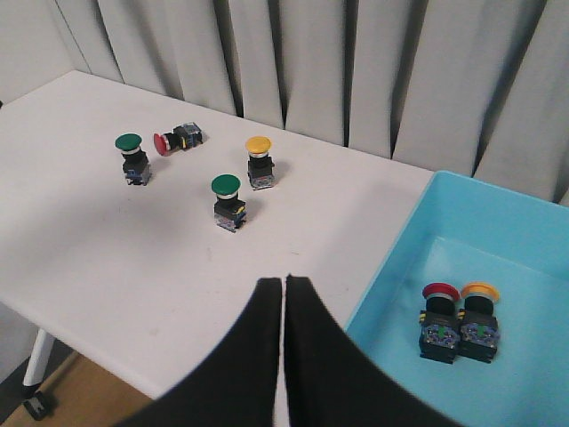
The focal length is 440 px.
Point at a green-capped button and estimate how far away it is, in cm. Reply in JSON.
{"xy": [127, 141], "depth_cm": 66.0}
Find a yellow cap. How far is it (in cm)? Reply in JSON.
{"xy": [258, 144], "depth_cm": 64.7}
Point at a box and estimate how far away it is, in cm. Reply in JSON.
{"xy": [471, 230], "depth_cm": 56.0}
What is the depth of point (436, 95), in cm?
60.6
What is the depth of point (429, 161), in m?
0.700
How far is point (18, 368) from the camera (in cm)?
108.0
